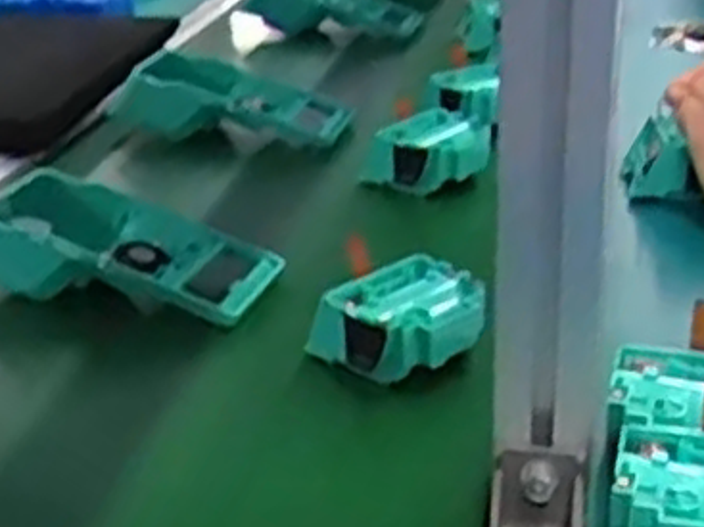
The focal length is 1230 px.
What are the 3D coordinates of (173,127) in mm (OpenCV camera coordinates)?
(-149, -114, 1042)

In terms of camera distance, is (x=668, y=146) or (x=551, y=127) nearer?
(x=551, y=127)

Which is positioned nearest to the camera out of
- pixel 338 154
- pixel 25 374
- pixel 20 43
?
pixel 25 374

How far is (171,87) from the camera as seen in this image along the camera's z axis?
1.013 m

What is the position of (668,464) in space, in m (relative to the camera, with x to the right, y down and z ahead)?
(0.125, 0.079, 0.478)

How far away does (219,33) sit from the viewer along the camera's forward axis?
6.977ft

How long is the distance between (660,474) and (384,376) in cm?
18.9

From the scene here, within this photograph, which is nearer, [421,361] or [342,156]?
[421,361]

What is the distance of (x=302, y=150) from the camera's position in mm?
1016

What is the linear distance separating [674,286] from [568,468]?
29.9 centimetres

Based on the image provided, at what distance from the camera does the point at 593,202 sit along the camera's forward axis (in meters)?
0.501

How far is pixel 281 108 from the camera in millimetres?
1014

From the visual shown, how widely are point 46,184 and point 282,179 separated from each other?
27.4cm

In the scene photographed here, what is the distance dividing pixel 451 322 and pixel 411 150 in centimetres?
27.2

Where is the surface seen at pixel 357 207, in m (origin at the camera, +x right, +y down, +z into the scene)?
(0.004, -0.041, 0.921)

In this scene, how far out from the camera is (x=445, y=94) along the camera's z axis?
1.014m

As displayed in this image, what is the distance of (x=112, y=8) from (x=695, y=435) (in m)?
1.035

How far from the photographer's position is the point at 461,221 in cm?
89.5

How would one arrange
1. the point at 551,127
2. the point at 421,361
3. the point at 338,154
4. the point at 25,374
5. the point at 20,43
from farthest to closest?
1. the point at 20,43
2. the point at 338,154
3. the point at 25,374
4. the point at 421,361
5. the point at 551,127

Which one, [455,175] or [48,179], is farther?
[455,175]

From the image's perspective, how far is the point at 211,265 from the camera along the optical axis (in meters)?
0.764

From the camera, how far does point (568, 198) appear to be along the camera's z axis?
0.497 metres

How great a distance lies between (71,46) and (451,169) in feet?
2.247
